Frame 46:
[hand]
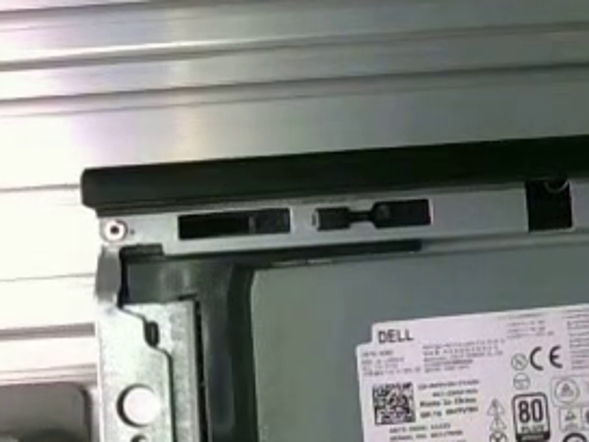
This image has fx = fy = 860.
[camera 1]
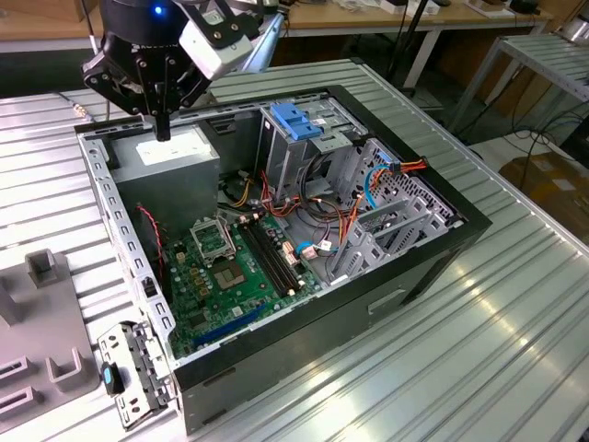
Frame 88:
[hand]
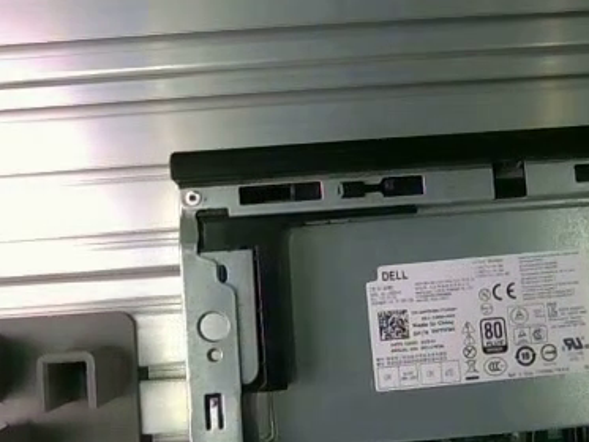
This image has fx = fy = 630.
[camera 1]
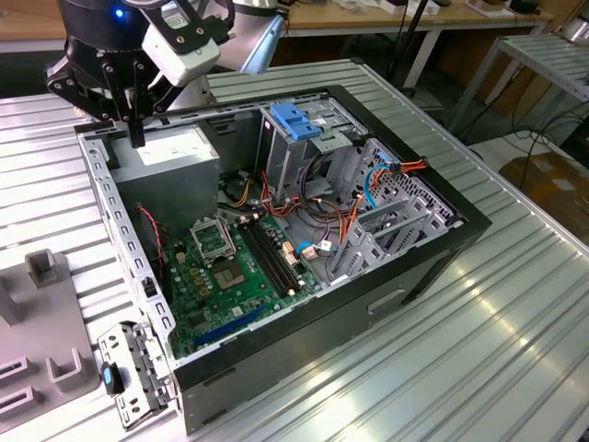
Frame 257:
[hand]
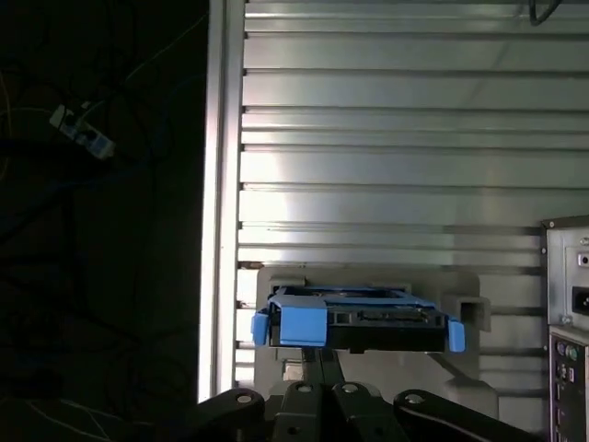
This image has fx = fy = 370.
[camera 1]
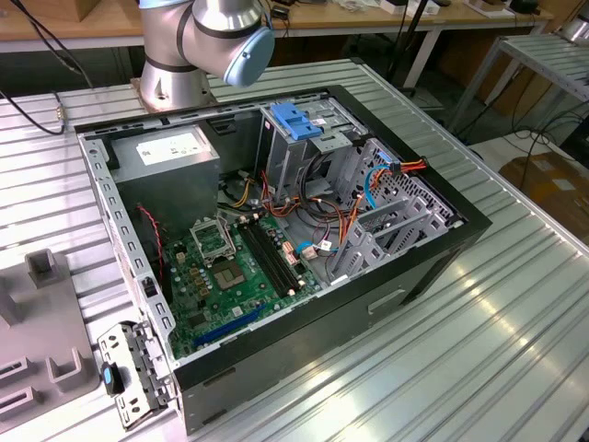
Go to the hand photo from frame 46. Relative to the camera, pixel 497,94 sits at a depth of 14.8 inches.
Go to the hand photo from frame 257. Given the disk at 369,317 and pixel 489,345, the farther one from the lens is pixel 489,345.
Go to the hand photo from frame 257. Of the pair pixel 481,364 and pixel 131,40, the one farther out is pixel 131,40.
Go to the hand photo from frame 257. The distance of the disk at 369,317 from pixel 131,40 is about 53.4 inches.
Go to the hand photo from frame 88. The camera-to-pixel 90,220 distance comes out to 14.8 inches.
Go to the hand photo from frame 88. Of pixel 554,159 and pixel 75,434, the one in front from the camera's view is pixel 554,159.
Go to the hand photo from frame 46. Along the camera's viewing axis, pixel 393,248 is 8.3 inches out.
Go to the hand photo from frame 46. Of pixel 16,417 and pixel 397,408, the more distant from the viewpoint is pixel 16,417.
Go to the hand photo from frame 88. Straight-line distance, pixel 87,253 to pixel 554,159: 10.7 inches.
